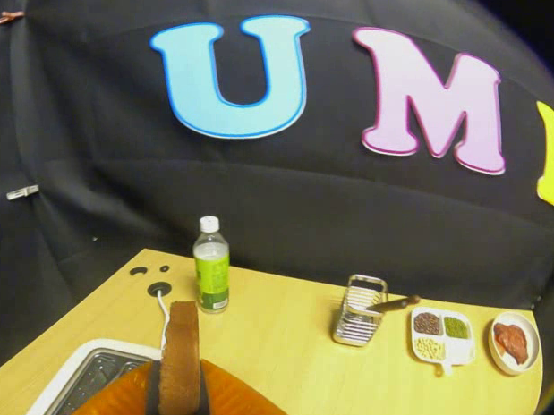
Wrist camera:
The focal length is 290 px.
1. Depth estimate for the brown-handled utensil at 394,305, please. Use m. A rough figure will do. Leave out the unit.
0.41
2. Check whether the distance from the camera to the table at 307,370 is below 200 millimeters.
no
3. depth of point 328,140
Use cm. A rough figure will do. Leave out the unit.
58
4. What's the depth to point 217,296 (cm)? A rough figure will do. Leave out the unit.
52
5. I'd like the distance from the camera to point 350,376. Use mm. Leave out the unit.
402
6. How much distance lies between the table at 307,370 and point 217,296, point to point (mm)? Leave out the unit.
233
